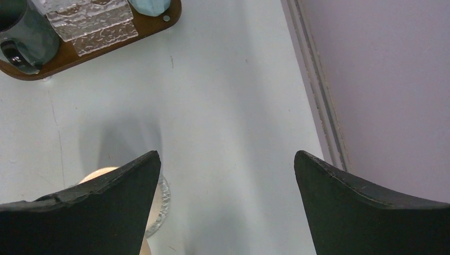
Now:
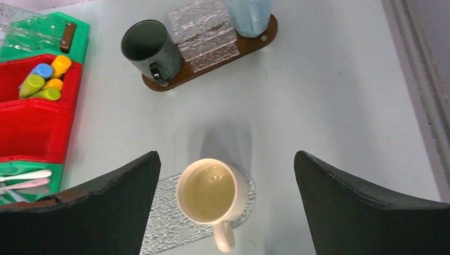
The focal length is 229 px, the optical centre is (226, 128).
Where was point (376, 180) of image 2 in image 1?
[281, 163]
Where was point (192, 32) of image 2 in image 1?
[70, 1]
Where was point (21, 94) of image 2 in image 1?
out of view
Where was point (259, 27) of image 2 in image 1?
[160, 5]
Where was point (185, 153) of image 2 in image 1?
[77, 159]
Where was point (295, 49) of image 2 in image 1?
[201, 33]
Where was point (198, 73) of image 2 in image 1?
[85, 56]
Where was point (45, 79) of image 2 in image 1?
out of view
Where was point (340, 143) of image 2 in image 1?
[250, 131]
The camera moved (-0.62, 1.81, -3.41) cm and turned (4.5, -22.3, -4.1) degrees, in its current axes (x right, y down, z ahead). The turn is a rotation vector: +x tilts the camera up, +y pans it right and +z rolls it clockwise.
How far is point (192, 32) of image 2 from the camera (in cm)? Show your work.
Same point in image 1: (70, 1)
Lens distortion: small
Corrected for the turn = (70, 1) rotated by (-4.5, 22.3, 4.1) degrees = (187, 34)
Disparity in x = 187 − 192 = -5 px, too small to triangulate
Depth ≈ 39.6 cm
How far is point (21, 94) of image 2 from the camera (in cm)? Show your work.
Same point in image 1: out of view, so can't triangulate
Depth ≈ 49.8 cm
